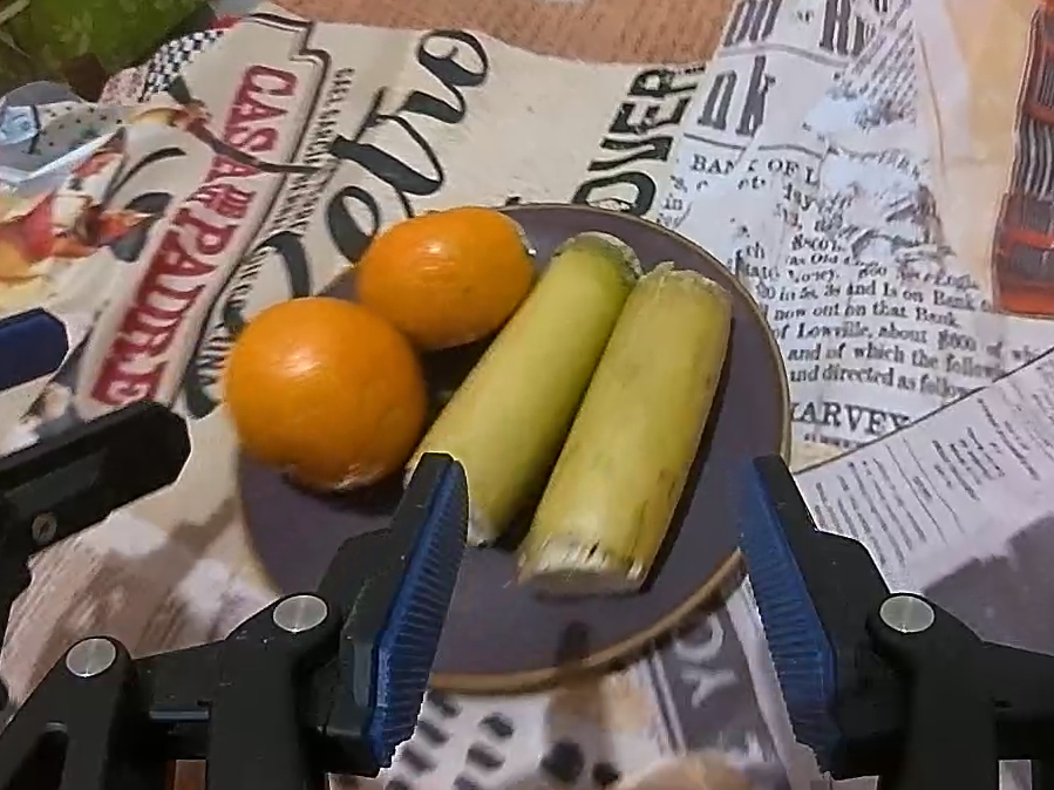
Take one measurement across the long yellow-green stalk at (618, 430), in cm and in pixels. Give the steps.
Actual size ≈ 3.6 cm
Edges: (578, 414), (692, 461)
Size in pixels = √((692 - 578)² + (461 - 414)²) = 123 px
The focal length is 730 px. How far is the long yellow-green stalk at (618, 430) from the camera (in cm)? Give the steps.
Depth = focal length · actual size / size in pixels = 730 · 3.6 / 123 = 21.4 cm
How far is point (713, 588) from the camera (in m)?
0.19
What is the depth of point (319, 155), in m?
0.39
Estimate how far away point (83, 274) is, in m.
0.32
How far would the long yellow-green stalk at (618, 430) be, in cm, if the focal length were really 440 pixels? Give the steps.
Depth = focal length · actual size / size in pixels = 440 · 3.6 / 123 = 12.9 cm
